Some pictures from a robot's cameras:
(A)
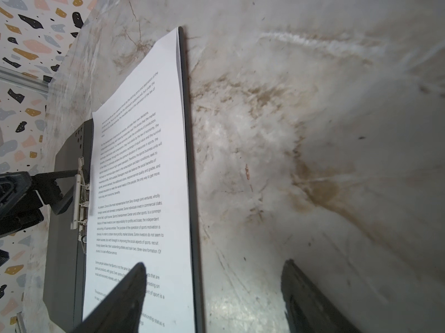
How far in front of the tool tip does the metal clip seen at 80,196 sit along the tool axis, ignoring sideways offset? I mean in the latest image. 17 cm more.
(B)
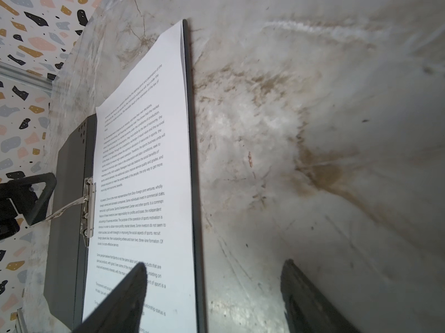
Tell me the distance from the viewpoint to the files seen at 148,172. I'd say 19 cm.
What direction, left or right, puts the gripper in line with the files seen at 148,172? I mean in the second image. The files seen at 148,172? left.
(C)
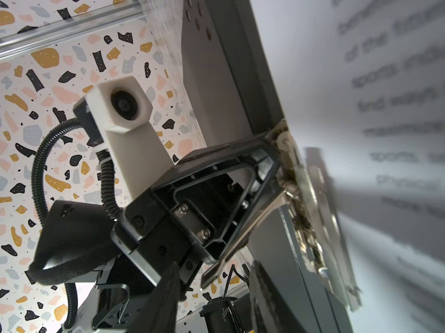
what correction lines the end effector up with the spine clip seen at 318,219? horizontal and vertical Jog 5 cm right and 3 cm up.
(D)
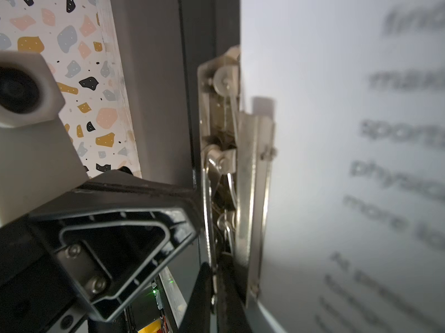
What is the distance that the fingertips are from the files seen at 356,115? It's 9 cm.
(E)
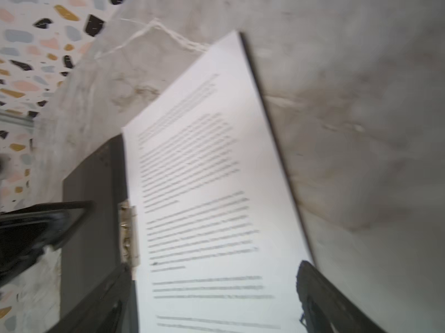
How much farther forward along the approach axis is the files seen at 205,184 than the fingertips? Looks like 10 cm.
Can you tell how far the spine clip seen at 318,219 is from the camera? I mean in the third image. The spine clip seen at 318,219 sits about 9 cm away.
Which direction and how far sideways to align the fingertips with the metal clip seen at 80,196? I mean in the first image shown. Something like 20 cm left.
